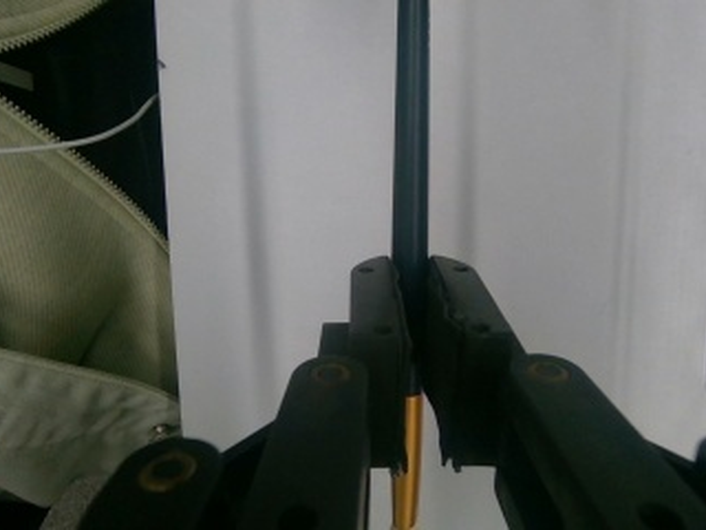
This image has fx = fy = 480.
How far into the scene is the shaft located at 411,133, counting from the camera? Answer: 0.083m
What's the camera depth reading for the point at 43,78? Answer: 0.212m
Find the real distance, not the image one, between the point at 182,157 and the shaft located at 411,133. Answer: 0.145m
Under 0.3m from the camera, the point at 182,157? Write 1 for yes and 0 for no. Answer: 1
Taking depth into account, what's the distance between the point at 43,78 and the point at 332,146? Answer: 0.131m
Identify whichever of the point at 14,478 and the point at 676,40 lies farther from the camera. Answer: the point at 14,478
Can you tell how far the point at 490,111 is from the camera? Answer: 0.198m
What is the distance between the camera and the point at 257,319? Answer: 0.211m
